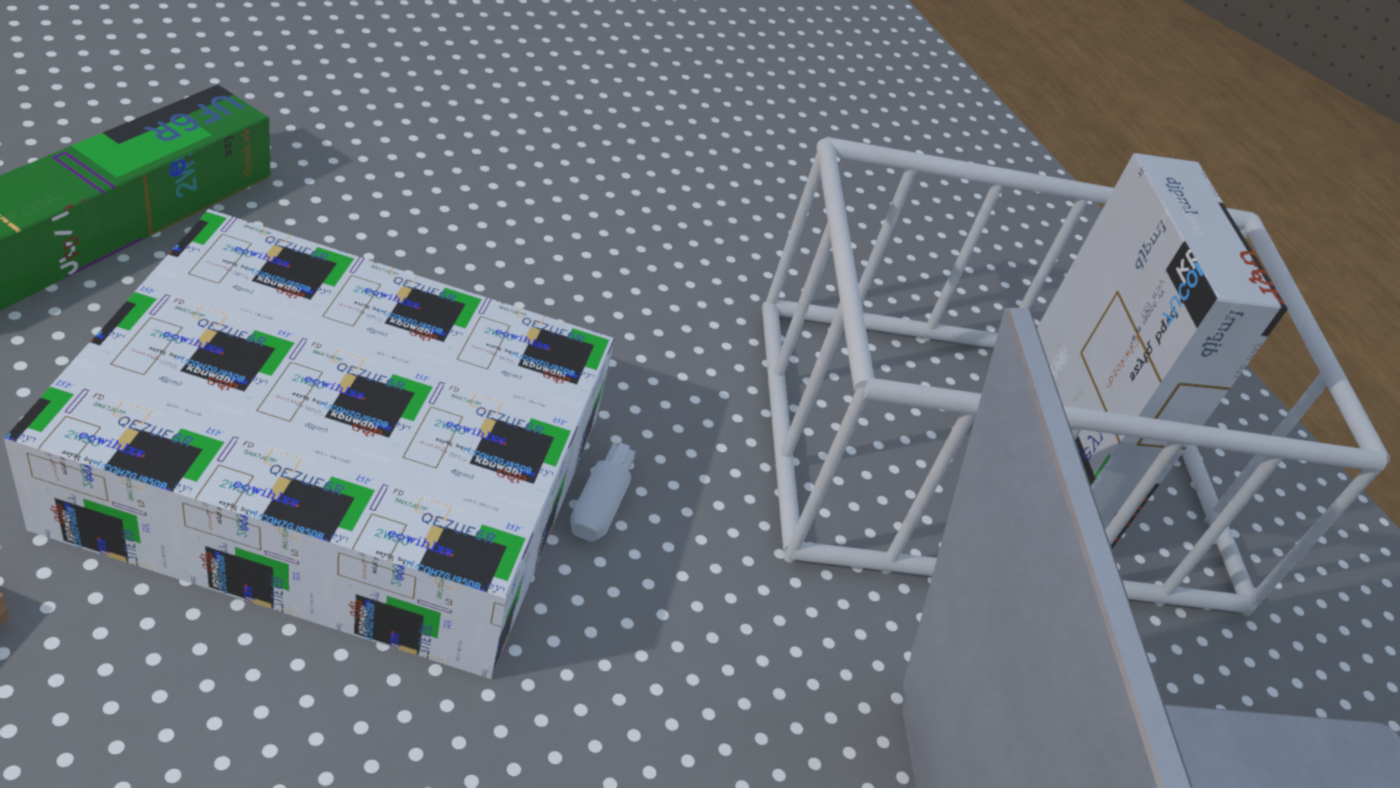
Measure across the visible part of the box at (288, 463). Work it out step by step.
Real size ≈ 16.6 cm
Endpoints: (245, 600), (355, 256)
Size in pixels = sqrt((355 - 245)^2 + (600 - 256)^2) = 361 px
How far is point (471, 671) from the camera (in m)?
0.52
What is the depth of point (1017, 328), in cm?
38.6
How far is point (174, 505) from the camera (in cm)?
48.3
